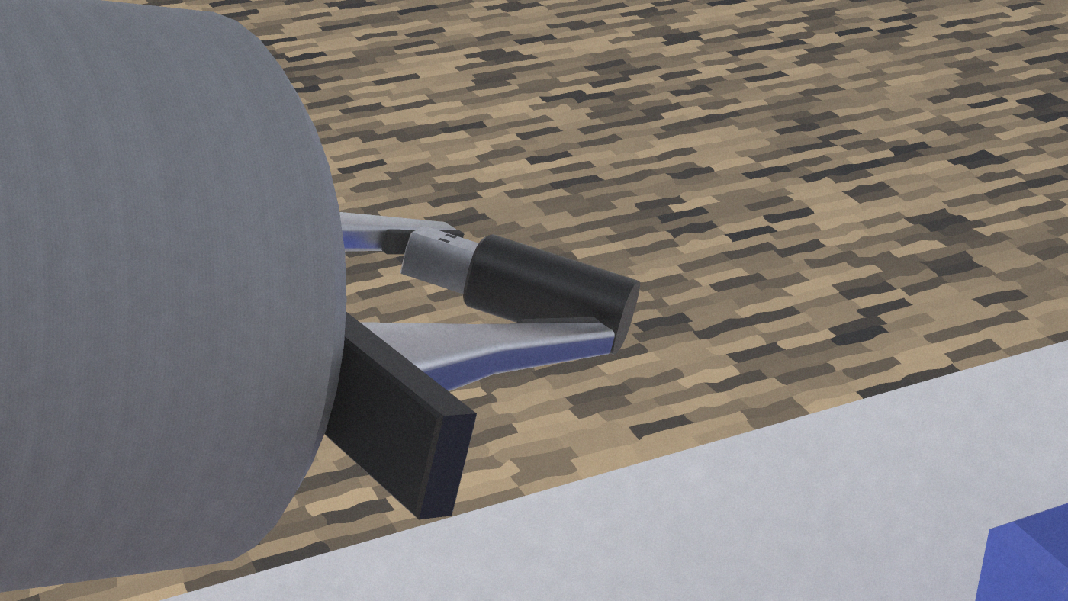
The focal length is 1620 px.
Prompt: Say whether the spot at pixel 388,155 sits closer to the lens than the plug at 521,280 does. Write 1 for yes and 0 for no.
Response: 0

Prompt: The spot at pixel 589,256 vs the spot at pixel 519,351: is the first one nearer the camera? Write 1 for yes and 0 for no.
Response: 0

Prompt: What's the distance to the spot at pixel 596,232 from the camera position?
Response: Somewhere near 2.68 meters.

